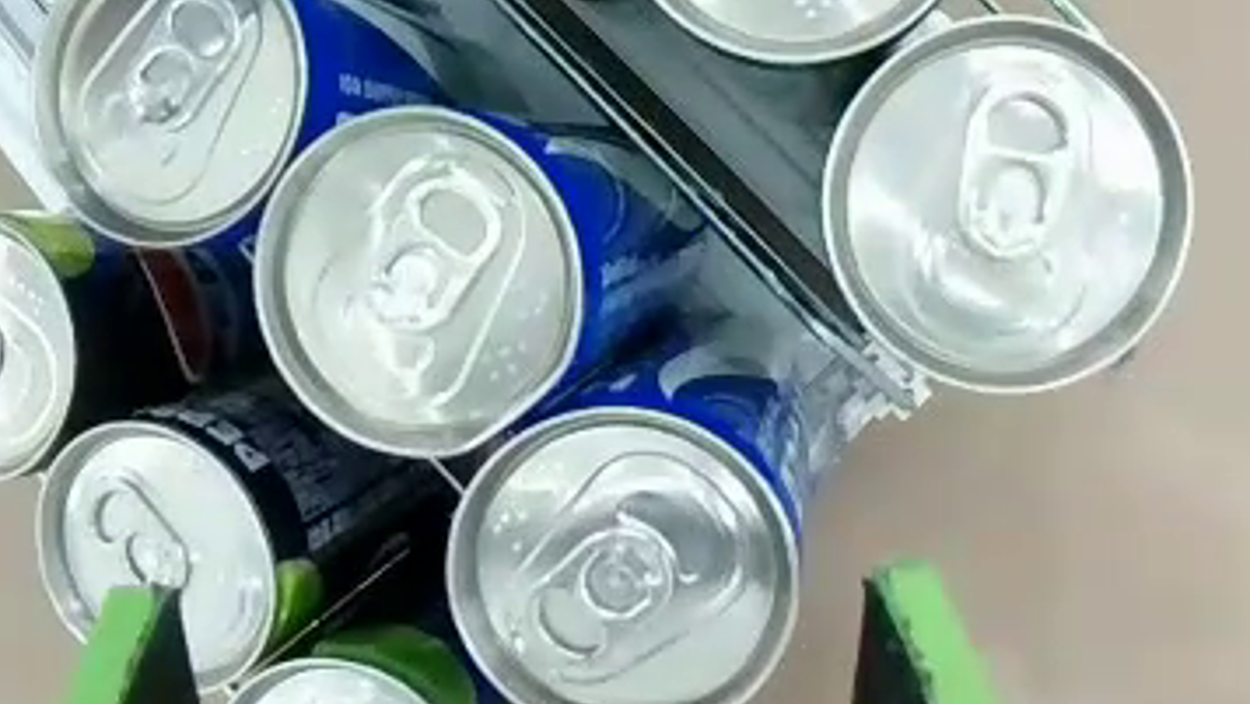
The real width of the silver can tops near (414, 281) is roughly 5.1 cm.
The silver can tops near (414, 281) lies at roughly 18.4 cm from the camera.
